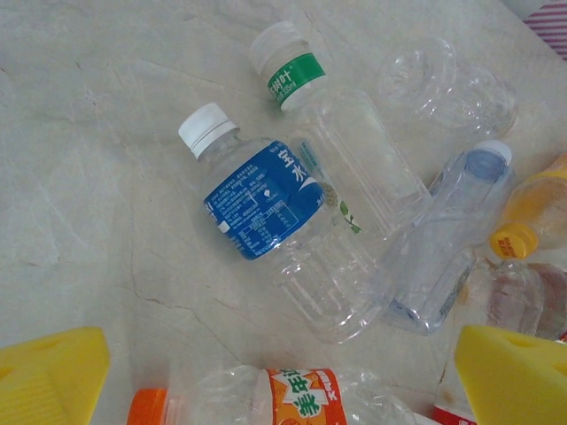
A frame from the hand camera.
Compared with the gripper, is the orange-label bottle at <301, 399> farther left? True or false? False.
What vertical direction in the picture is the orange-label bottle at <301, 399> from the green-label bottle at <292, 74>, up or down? down
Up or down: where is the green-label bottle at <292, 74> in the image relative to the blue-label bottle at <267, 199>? up
